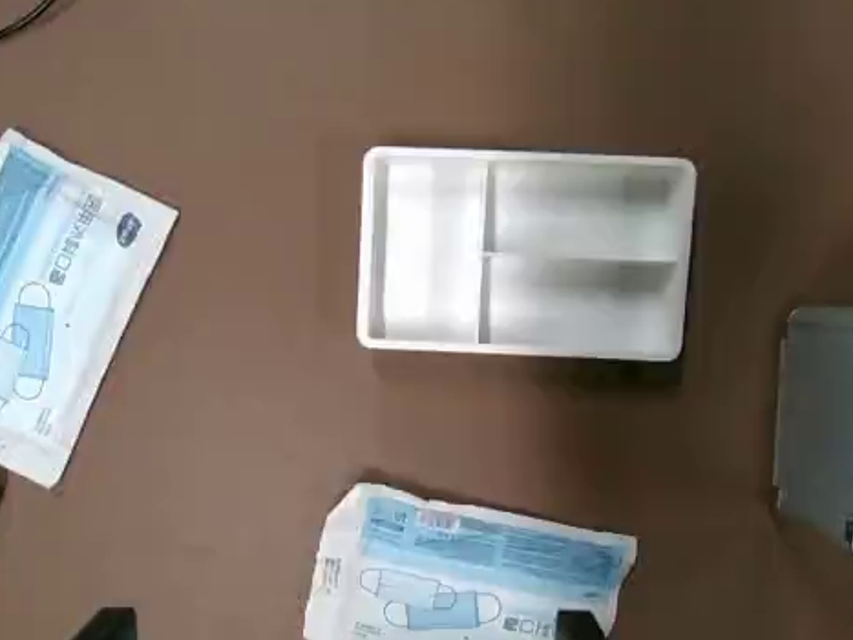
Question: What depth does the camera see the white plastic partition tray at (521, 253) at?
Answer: 53.7 cm

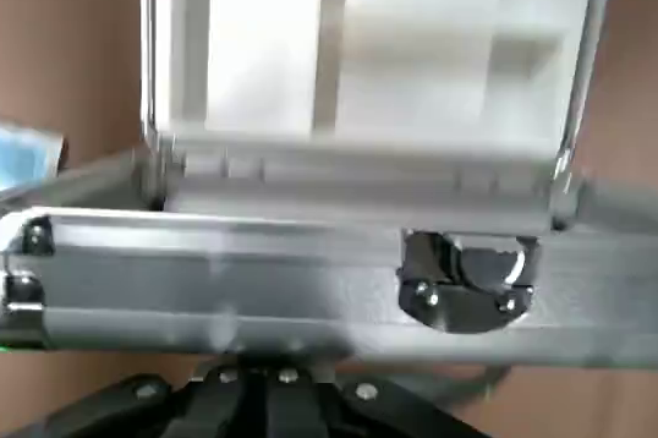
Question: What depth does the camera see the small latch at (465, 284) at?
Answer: 10.1 cm

